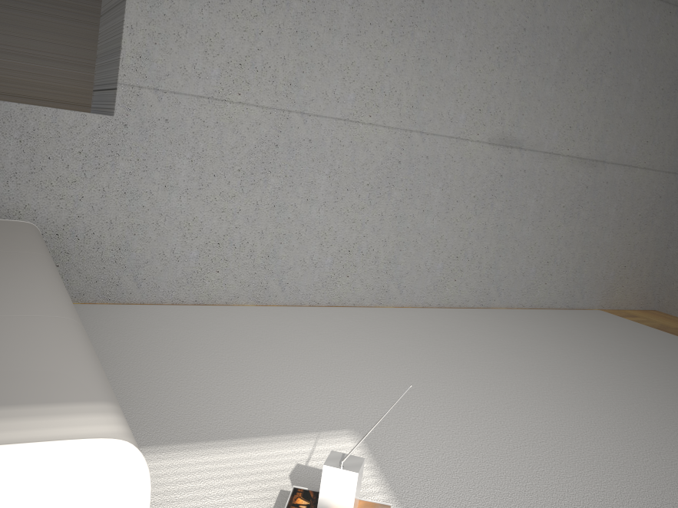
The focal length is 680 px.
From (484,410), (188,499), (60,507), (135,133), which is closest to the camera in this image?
(60,507)

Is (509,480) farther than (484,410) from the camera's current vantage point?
No

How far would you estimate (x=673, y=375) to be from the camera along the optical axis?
387cm

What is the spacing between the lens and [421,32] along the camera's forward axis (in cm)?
430

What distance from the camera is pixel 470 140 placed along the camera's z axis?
4648mm

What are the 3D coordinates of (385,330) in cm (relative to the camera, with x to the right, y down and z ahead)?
(27, 44, 398)

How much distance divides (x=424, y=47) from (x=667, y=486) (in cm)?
293

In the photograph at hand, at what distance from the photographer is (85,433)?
1059 mm

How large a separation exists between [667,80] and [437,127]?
2298mm

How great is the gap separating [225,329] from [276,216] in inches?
33.4

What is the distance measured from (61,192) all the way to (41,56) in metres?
4.20

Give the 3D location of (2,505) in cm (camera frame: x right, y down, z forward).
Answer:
(-47, 35, 97)

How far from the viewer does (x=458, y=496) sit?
6.99 ft

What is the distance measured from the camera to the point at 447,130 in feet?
14.9

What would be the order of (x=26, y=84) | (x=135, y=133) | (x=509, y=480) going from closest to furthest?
(x=509, y=480), (x=135, y=133), (x=26, y=84)

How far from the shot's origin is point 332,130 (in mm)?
4145

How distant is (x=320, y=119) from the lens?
4.09m

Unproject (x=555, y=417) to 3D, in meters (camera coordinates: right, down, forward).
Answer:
(0.92, 0.69, 2.94)

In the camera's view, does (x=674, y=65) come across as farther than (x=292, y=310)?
Yes

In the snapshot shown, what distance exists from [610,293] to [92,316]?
4091 millimetres

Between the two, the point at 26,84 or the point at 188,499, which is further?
the point at 26,84

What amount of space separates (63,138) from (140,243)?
690 millimetres

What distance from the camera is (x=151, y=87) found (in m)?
3.60
